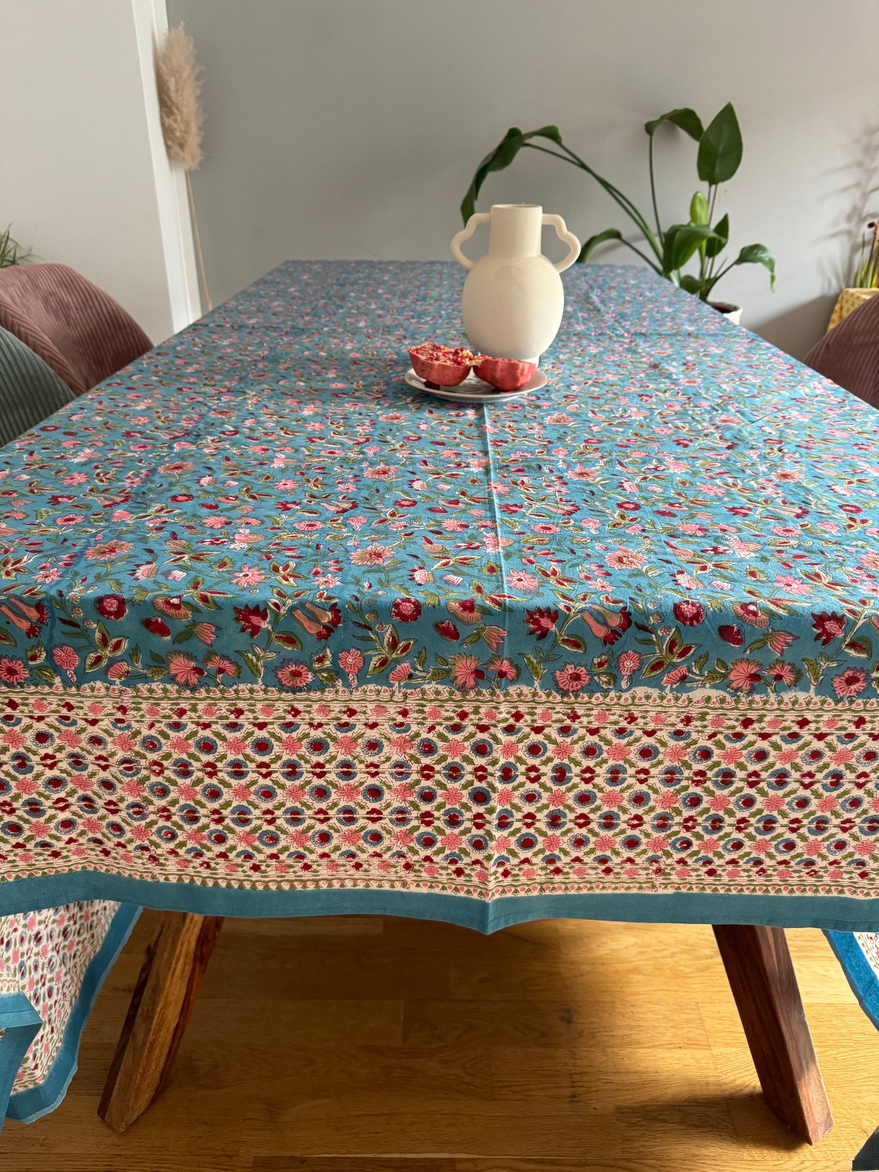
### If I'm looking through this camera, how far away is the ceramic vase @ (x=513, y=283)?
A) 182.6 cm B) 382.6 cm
A

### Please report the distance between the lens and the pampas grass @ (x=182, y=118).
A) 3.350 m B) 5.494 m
A

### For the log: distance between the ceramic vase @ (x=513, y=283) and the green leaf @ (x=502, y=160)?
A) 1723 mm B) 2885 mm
A

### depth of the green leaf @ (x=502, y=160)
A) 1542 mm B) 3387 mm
B

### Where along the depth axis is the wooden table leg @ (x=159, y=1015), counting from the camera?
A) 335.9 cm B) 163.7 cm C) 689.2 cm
B

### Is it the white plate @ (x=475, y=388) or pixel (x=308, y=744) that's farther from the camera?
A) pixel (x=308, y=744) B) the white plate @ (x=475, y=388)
B

